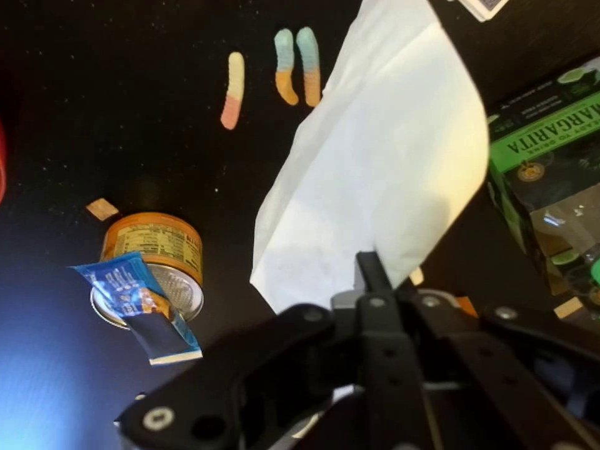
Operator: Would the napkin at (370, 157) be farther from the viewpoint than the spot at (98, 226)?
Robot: no
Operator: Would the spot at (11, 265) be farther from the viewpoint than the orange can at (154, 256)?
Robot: yes
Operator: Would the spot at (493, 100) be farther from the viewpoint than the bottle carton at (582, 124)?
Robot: yes
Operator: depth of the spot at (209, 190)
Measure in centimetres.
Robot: 38.1 cm
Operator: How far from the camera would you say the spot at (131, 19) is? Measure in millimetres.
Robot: 281 mm
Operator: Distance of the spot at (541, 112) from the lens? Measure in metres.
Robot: 0.333 m
